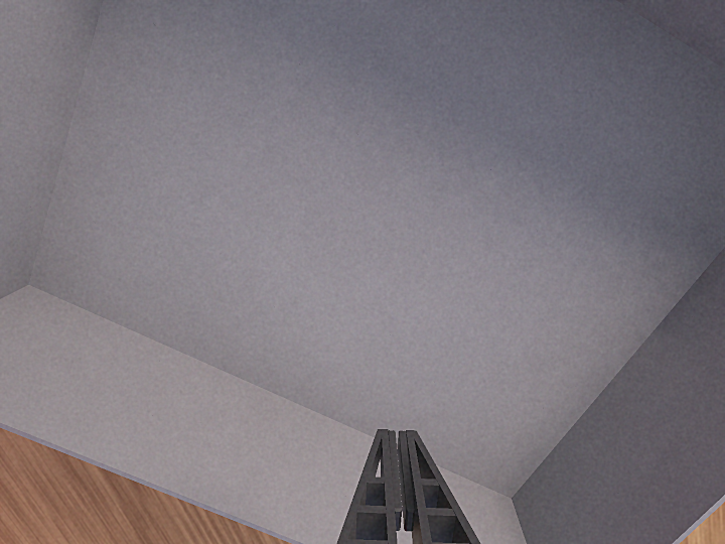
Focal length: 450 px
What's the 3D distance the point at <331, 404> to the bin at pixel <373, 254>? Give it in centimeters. 9.7
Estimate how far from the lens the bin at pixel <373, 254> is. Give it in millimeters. 232
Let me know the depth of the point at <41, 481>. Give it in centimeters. 29.8
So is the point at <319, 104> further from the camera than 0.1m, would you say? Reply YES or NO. YES
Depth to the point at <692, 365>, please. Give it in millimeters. 211
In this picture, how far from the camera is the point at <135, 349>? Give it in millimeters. 241
